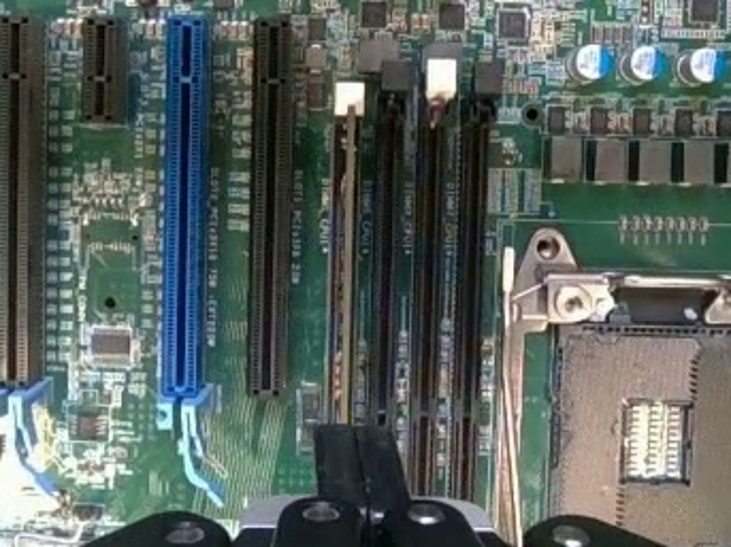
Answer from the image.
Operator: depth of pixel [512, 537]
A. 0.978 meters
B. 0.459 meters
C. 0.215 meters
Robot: C
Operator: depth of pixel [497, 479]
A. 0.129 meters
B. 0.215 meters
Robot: B
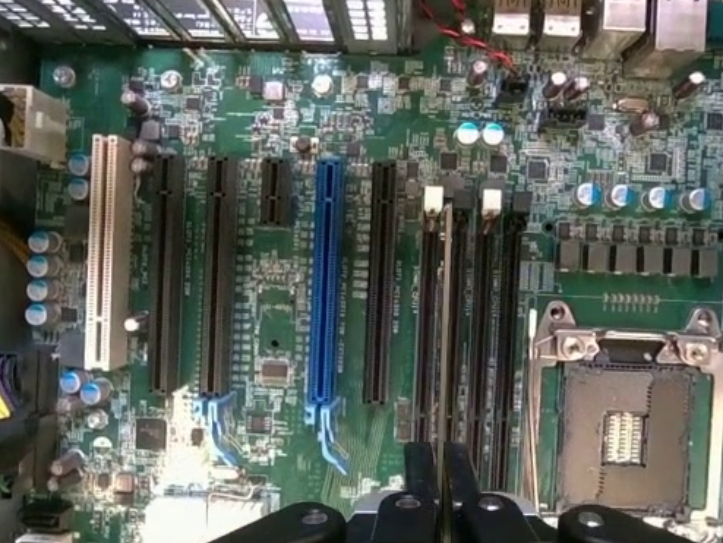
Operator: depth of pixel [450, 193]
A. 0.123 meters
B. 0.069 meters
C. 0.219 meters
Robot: C
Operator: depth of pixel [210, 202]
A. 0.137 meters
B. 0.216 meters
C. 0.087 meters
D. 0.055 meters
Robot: B
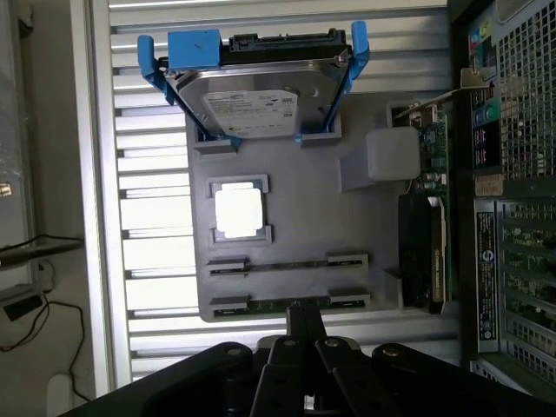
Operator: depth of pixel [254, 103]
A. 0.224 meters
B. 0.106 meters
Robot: A
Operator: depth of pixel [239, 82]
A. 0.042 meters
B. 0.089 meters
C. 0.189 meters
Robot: C
